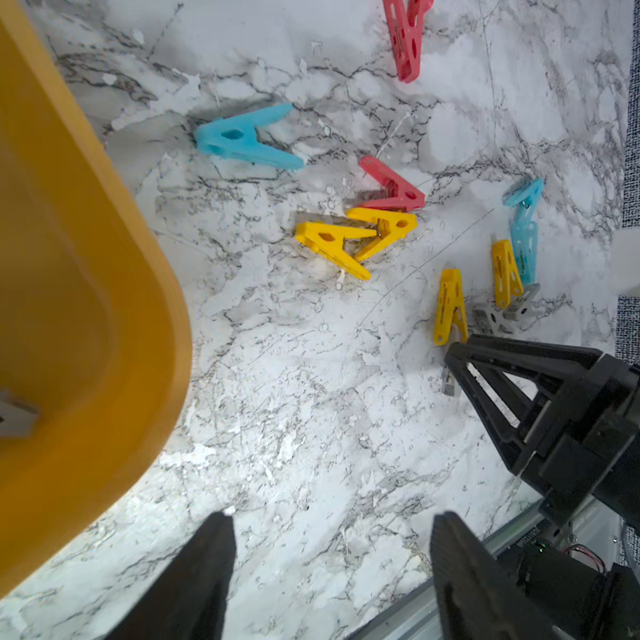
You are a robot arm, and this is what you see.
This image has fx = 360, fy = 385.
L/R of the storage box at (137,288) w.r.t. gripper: left
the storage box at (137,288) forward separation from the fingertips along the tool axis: 48 millimeters
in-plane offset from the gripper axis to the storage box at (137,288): left by 62 millimeters, up by 45 millimeters
